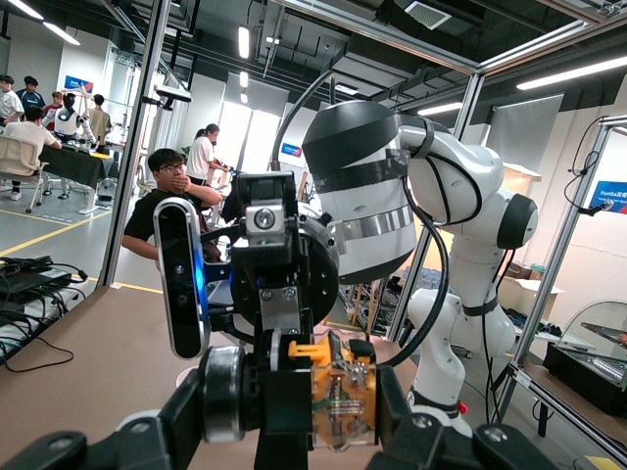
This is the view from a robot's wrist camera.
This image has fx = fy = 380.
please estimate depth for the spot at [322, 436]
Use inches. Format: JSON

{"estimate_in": 5.3}

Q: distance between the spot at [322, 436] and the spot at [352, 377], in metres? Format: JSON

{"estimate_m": 0.024}

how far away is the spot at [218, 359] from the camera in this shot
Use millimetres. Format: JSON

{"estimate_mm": 140}

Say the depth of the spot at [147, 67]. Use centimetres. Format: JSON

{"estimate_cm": 127.2}

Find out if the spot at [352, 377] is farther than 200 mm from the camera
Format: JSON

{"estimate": false}

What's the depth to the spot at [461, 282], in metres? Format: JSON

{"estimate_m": 0.806}

